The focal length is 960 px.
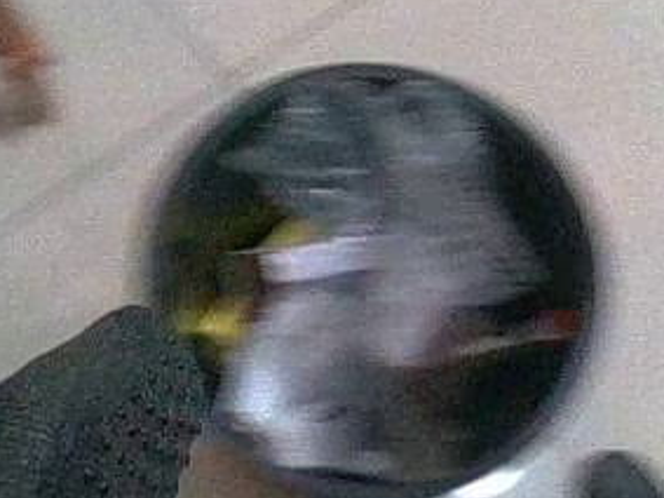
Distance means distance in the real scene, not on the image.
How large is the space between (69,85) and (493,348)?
415 mm

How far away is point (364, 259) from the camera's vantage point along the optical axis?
0.559m

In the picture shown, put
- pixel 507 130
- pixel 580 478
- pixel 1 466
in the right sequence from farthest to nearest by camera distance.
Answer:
1. pixel 580 478
2. pixel 507 130
3. pixel 1 466

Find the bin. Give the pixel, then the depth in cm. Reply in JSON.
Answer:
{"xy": [371, 273], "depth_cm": 56.0}

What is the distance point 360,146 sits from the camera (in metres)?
0.554

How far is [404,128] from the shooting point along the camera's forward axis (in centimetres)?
54.2

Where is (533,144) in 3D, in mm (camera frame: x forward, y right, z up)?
(517, 110, 57)

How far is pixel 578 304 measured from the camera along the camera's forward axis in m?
0.505

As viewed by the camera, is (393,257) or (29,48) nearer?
(393,257)

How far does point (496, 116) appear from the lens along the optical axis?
0.530 metres

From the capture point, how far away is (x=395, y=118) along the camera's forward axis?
540 mm

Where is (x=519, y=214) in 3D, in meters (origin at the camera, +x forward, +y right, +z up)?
(0.541, 0.107, 0.019)

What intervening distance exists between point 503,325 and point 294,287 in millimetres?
124

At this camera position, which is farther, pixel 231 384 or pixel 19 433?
pixel 231 384

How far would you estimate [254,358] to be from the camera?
558 mm

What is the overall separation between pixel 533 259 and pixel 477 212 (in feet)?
0.145

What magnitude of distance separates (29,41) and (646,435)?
0.555 meters

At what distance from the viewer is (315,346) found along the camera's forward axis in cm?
56.3
